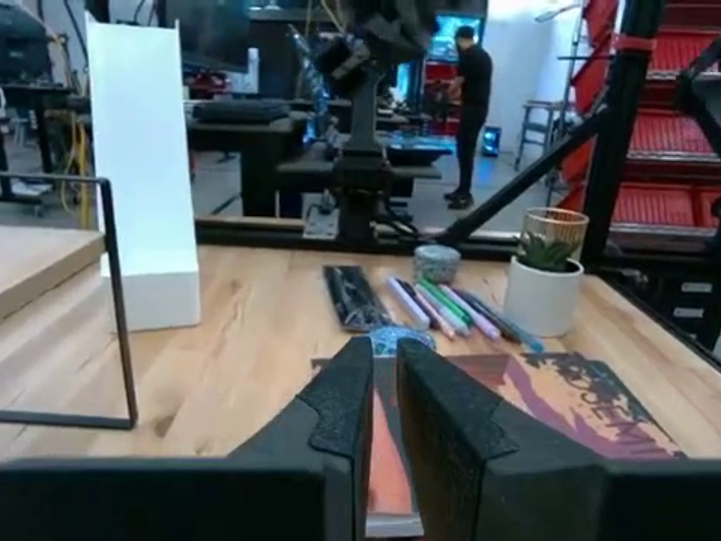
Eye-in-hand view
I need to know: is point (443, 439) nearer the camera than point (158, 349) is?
yes

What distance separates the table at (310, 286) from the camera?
62.5 cm, roughly.

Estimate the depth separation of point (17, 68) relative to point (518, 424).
The gap is 317.5 cm.

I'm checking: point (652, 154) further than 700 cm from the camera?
no

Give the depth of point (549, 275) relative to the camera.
About 51.7 cm.

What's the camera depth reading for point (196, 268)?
49.1 cm from the camera.

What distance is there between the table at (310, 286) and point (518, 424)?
That's roughly 56.5 cm.

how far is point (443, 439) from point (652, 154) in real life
~358.8 cm

